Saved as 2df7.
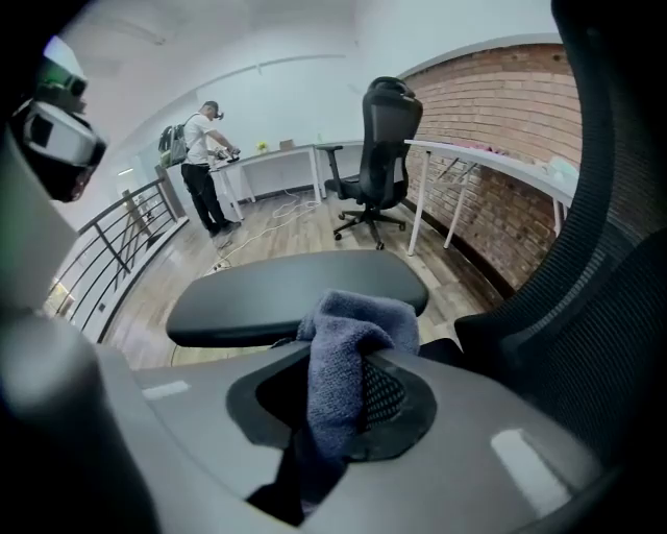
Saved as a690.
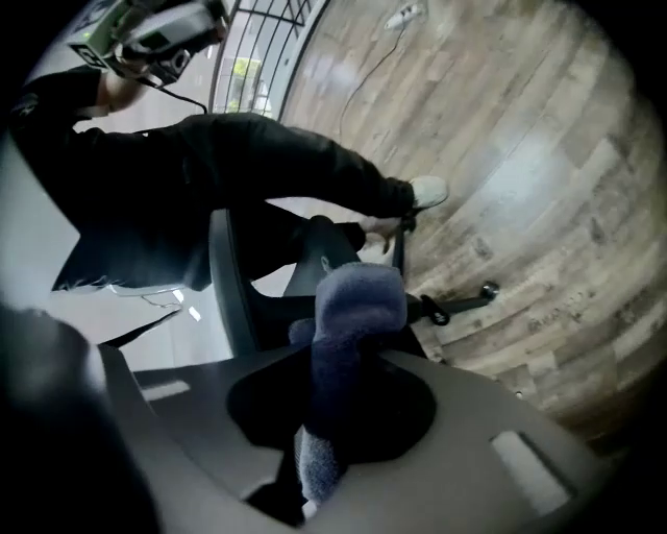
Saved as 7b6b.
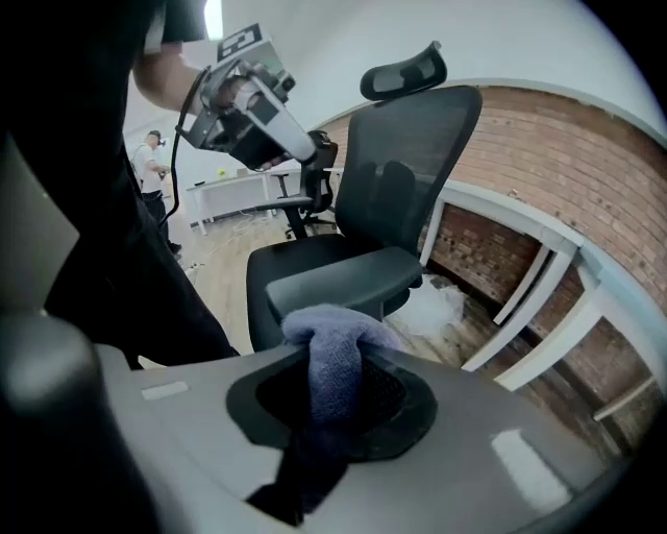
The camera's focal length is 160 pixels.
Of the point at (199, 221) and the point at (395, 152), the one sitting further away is the point at (199, 221).
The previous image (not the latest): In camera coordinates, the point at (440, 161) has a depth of 45.4 cm.
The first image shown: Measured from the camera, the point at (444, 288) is 84.2 cm away.
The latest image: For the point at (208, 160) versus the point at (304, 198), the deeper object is the point at (208, 160).
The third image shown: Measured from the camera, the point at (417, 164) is 34.1 cm away.
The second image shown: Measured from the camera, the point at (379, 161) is 66.6 cm away.
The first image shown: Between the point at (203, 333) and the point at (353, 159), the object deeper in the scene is the point at (353, 159).
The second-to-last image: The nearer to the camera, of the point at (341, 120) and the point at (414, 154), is the point at (414, 154).
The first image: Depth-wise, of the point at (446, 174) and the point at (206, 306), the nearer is the point at (206, 306).
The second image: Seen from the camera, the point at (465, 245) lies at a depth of 44.8 cm.
